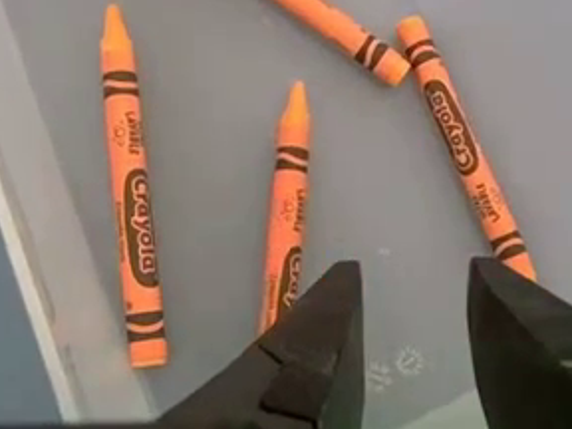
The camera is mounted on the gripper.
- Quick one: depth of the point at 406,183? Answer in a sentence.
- In camera coordinates, the point at 406,183 has a depth of 7.1 inches.
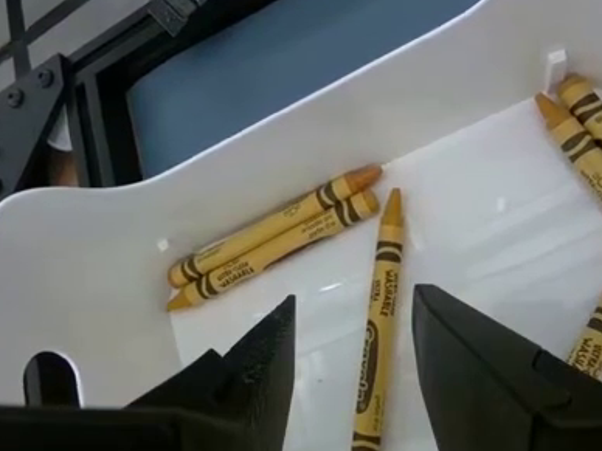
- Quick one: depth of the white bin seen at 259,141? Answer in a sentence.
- In camera coordinates, the white bin seen at 259,141 has a depth of 5.8 inches.
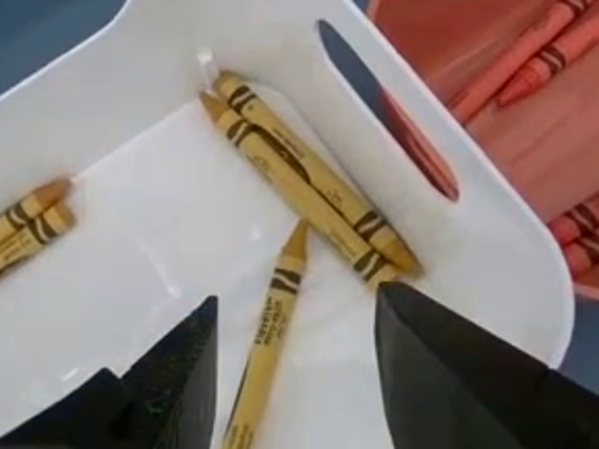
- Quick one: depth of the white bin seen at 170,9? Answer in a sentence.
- In camera coordinates, the white bin seen at 170,9 has a depth of 7.4 inches.
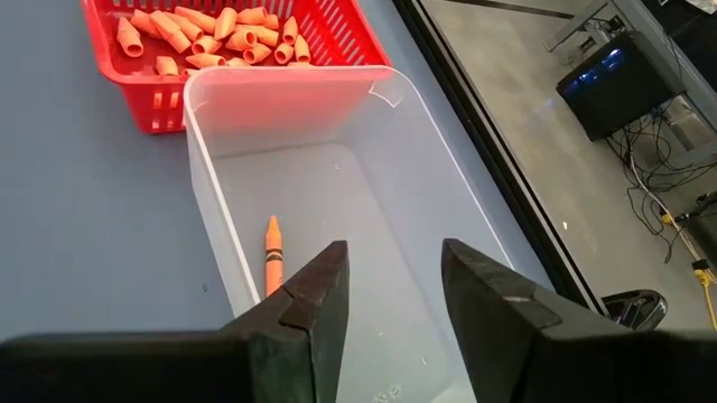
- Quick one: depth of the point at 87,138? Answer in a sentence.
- In camera coordinates, the point at 87,138 has a depth of 7.1 inches.
